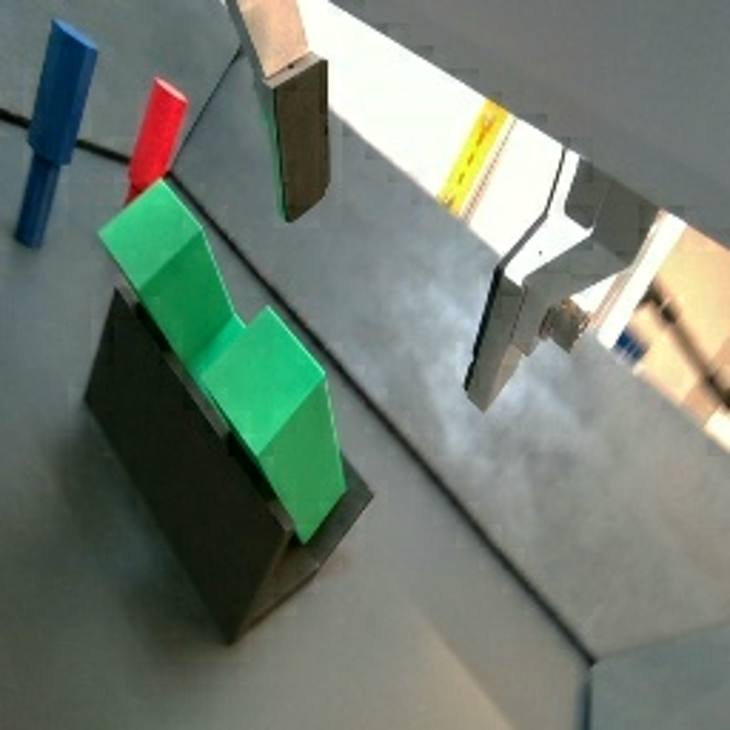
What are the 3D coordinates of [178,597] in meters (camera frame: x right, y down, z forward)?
(-0.070, 0.068, 0.175)

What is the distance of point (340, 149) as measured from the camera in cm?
53.0

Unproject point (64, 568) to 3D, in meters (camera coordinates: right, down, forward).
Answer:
(-0.104, 0.054, 0.157)

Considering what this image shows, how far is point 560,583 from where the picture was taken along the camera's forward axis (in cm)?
34.0

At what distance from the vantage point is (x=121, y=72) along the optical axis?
0.460m

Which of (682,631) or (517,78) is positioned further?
(682,631)

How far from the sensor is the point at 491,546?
354 millimetres

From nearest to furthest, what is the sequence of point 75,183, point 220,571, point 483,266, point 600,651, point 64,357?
point 220,571 → point 64,357 → point 600,651 → point 75,183 → point 483,266

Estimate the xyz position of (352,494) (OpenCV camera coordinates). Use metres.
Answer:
(-0.002, 0.049, 0.233)

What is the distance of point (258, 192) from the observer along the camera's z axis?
503 mm

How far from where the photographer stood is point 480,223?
0.550 m

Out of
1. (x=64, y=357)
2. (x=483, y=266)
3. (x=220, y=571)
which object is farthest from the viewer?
(x=483, y=266)

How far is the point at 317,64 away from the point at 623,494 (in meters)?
0.362

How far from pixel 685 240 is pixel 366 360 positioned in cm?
226.8

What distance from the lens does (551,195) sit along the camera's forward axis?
50.3 centimetres

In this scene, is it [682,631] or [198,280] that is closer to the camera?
[198,280]

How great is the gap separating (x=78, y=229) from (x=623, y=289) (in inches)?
20.12

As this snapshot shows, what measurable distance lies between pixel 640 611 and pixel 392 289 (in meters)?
0.290

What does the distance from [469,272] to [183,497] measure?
354 mm

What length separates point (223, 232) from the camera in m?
0.482

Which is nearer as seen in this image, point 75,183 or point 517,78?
point 517,78

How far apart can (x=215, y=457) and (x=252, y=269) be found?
12.53 inches

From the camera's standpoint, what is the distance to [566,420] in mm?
396
